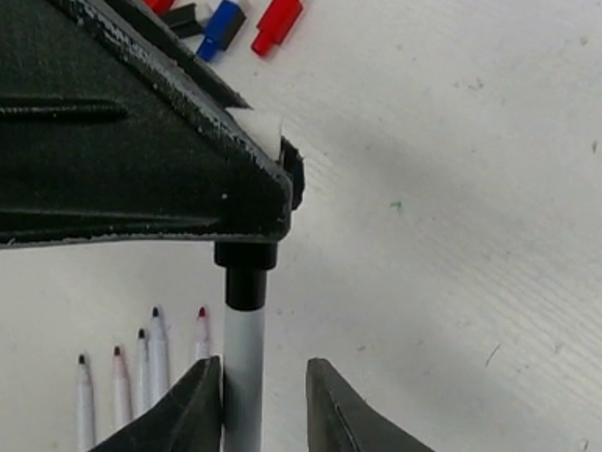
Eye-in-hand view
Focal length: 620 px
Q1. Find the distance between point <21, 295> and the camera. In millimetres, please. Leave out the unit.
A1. 346

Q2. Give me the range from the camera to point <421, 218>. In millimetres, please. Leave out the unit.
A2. 293

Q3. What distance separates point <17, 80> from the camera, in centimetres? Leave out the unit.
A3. 10.2

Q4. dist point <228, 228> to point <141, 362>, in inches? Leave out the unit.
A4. 8.9

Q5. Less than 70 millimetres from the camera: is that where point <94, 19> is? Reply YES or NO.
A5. NO

